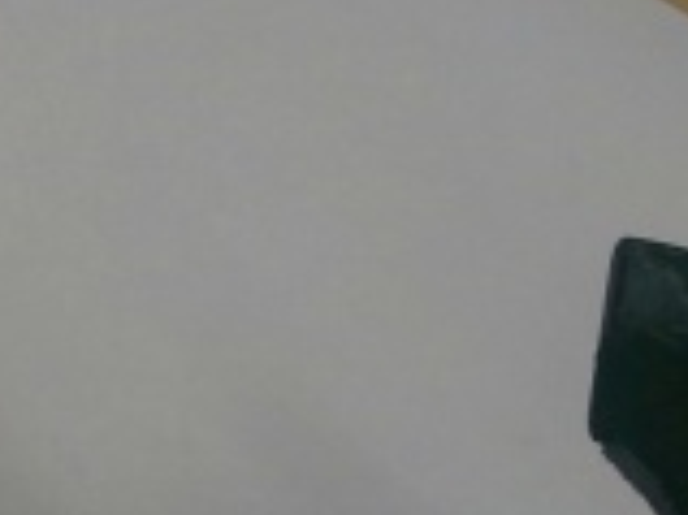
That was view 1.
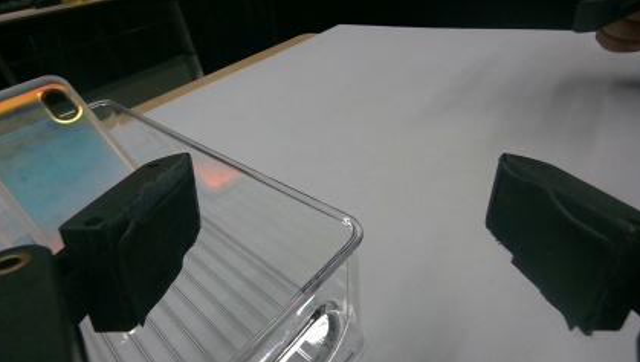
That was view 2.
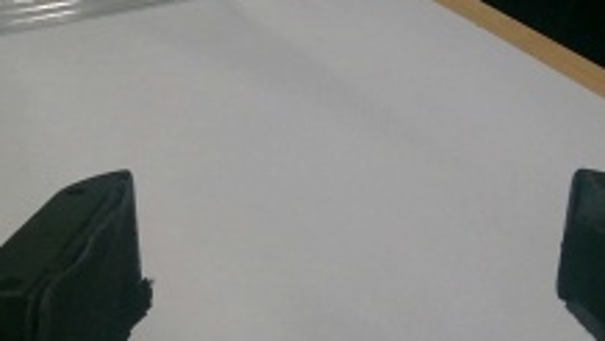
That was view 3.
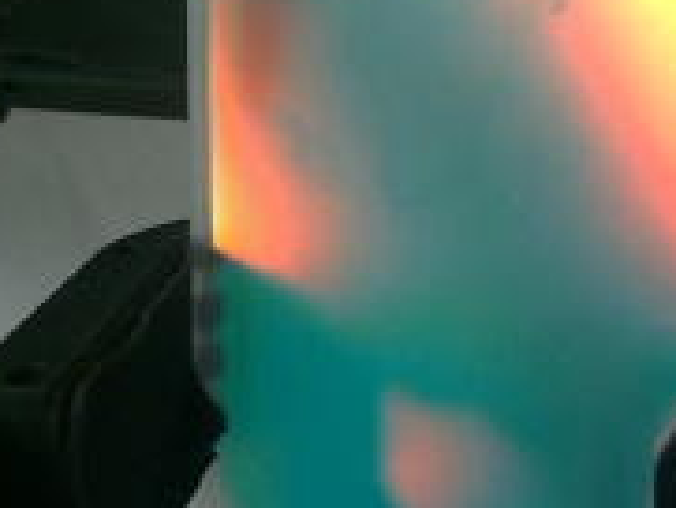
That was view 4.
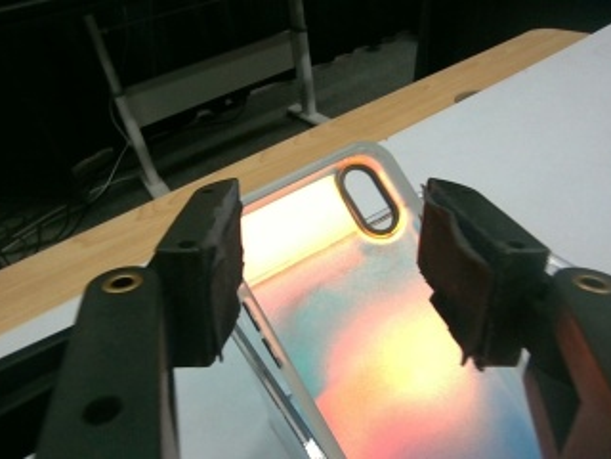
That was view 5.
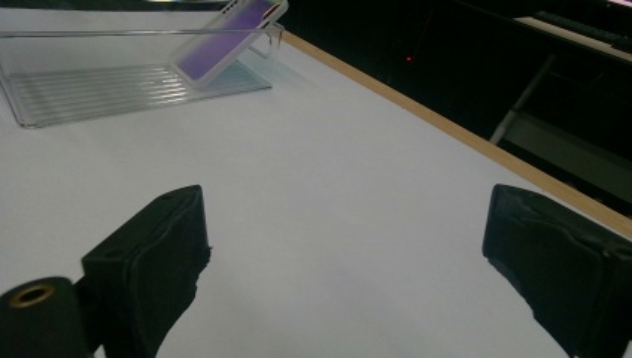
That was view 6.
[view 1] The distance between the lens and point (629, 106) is 343 mm.
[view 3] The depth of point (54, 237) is 74 mm.
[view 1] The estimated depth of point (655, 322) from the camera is 94 mm.
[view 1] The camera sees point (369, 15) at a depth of 334 mm.
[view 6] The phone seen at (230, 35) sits 368 mm from the camera.
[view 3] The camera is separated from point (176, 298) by 215 mm.
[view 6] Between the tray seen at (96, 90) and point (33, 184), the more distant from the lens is the tray seen at (96, 90).
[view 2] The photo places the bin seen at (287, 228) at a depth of 226 mm.
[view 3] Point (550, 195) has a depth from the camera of 312 mm.
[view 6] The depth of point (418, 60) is 1796 mm.
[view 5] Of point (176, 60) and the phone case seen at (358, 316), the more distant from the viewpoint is point (176, 60).
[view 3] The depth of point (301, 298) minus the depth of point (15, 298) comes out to 166 mm.
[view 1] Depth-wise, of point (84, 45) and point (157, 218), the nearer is point (157, 218).
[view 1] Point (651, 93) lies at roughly 354 mm from the camera.
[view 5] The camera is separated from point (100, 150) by 1502 mm.
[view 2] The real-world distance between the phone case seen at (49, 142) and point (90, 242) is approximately 226 mm.
